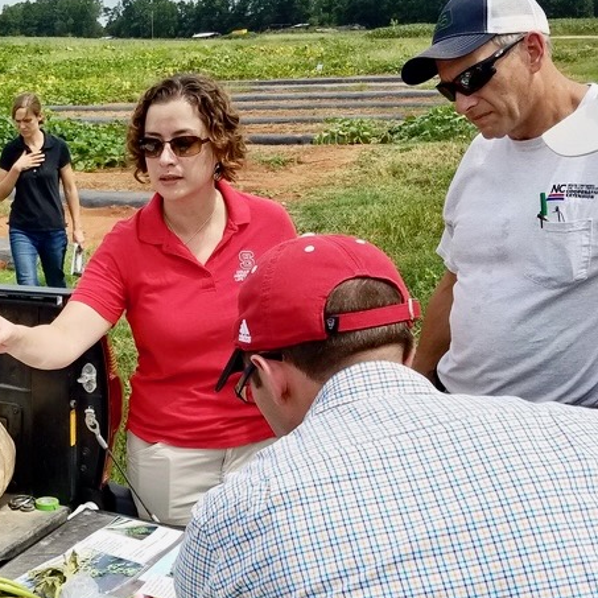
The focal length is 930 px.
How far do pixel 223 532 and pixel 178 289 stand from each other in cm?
170

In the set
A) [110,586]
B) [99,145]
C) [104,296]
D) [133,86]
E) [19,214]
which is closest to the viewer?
[110,586]

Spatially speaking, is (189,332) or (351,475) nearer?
(351,475)

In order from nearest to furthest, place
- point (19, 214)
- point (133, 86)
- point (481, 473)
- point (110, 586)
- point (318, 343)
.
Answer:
point (481, 473) < point (318, 343) < point (110, 586) < point (19, 214) < point (133, 86)

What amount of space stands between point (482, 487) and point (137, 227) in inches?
78.9

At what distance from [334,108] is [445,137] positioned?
498 cm

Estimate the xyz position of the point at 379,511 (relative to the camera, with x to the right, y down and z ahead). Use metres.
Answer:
(0.11, 0.29, 1.25)

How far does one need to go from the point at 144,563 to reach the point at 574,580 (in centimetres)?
151

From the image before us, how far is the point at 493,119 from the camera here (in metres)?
2.98

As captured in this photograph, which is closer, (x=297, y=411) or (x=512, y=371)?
(x=297, y=411)

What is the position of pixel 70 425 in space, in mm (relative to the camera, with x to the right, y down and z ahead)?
(-680, 377, 2767)

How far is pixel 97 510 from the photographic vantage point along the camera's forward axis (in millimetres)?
2775

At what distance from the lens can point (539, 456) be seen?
1.29m

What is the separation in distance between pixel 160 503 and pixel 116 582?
0.62 meters

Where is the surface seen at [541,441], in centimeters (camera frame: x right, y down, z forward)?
(34, 20, 131)

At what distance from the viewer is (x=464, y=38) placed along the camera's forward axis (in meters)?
3.01

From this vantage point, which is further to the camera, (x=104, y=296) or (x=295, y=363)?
(x=104, y=296)

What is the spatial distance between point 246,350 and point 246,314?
0.21 ft

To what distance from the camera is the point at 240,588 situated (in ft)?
4.31

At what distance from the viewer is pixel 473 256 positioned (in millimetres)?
3095

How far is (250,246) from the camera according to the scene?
3071mm

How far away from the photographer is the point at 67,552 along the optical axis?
2.51 metres

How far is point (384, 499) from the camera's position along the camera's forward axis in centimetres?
126
